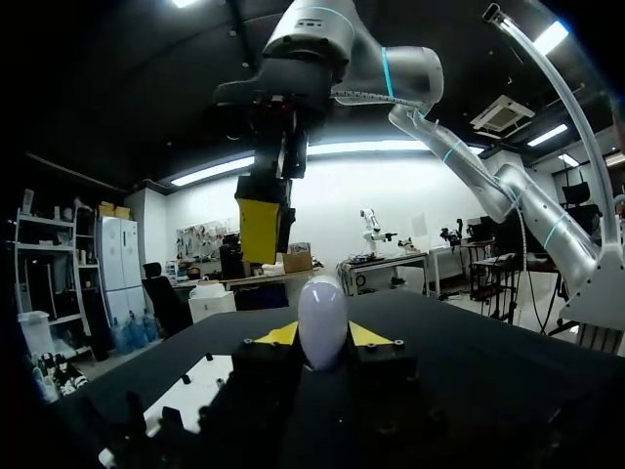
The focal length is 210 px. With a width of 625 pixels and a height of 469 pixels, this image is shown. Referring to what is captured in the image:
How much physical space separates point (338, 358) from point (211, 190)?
3893mm

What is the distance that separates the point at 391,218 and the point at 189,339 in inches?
125.26

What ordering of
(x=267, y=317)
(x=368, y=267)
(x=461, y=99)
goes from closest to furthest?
(x=267, y=317) < (x=368, y=267) < (x=461, y=99)

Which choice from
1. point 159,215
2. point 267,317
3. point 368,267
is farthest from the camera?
point 159,215

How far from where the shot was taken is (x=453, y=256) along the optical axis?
3.13 metres

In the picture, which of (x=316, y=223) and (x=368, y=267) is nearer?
(x=368, y=267)

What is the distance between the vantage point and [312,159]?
328.2cm

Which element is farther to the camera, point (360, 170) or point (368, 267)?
point (360, 170)

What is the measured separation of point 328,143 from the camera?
9.001 feet

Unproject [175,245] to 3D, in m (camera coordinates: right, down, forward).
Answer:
(-2.818, -0.008, 3.079)

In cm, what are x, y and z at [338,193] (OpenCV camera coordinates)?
(18.2, -83.2, 321.4)

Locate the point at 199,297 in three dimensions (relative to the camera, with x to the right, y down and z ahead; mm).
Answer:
(-1382, 558, 1885)

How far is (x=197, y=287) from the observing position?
193.5cm

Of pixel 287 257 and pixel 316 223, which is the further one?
pixel 316 223

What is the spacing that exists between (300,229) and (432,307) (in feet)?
9.29

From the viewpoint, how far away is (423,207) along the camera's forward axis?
10.513ft

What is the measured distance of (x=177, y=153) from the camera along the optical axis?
8.901 feet

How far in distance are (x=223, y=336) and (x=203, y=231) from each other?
330.7 cm

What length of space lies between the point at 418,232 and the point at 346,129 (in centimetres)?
195.9

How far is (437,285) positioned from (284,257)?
2.27m

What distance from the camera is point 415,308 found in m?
0.44

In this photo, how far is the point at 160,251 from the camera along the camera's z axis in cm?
287.5

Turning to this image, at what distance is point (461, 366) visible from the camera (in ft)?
0.58
